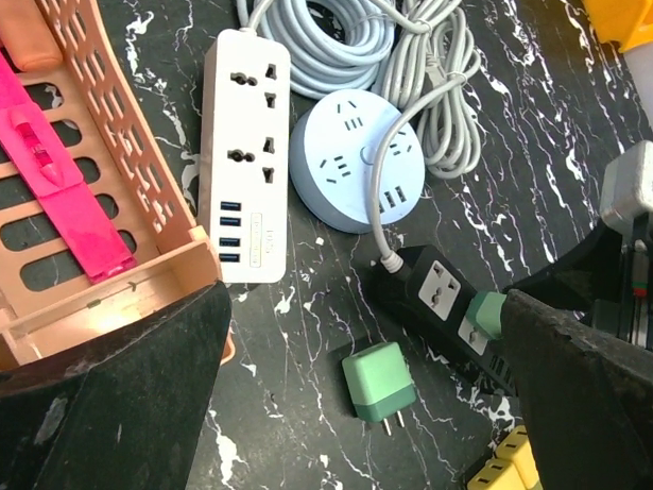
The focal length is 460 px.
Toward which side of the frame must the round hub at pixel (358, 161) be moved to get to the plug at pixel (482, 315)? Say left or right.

right

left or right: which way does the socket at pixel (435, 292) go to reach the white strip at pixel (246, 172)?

left

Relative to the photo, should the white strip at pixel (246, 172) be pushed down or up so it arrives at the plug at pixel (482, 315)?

down

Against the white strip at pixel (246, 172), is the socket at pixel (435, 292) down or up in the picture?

down

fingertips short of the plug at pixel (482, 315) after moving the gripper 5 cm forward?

yes

